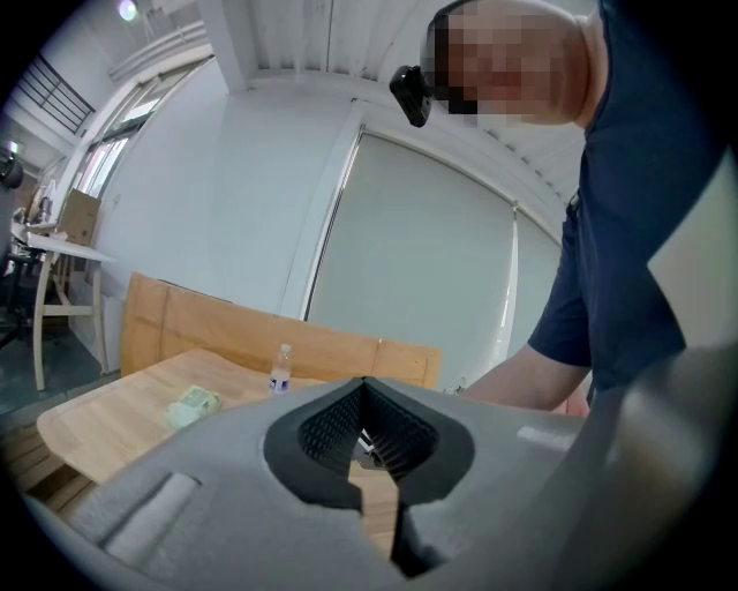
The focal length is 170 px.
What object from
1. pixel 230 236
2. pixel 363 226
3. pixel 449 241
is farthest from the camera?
pixel 449 241

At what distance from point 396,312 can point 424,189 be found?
1.023 meters

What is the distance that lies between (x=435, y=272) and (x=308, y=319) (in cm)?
96.0

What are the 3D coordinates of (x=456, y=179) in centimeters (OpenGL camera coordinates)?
(81.4, 107.5, -134.5)

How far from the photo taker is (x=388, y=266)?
1181 mm

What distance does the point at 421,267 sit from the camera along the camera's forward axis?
1235mm

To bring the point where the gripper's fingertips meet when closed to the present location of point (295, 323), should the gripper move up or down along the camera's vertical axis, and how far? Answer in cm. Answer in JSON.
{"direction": "down", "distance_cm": 9.2}

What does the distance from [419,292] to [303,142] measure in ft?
4.372

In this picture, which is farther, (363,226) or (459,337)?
(459,337)

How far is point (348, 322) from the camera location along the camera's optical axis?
3.668 feet

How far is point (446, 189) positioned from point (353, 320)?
1.354 meters

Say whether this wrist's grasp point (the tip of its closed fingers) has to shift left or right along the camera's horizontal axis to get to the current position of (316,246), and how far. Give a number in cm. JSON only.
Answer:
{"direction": "left", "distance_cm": 29.5}

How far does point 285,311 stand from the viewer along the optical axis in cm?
85.8

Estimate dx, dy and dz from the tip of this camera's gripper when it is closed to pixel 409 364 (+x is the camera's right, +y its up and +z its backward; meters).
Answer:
(0.228, -0.343, -0.829)

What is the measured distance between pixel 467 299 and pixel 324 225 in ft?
4.007

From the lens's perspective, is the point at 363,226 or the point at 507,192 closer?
the point at 363,226

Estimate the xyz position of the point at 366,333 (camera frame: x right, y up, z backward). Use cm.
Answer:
(-1.6, -25.5, -114.1)

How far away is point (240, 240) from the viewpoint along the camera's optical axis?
2.718 ft

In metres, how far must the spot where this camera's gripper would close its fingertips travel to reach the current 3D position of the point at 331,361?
0.815

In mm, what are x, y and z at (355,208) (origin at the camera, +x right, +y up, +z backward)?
(-90, 607, -1143)

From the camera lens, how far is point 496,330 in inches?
54.91

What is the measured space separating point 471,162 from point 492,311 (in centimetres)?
142.4

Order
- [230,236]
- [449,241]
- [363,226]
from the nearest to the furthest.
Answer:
[230,236]
[363,226]
[449,241]

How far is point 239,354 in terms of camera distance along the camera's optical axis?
2.478 feet

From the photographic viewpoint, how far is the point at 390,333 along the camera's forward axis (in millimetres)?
1176

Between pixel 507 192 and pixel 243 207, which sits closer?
pixel 243 207

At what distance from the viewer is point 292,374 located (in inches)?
31.51
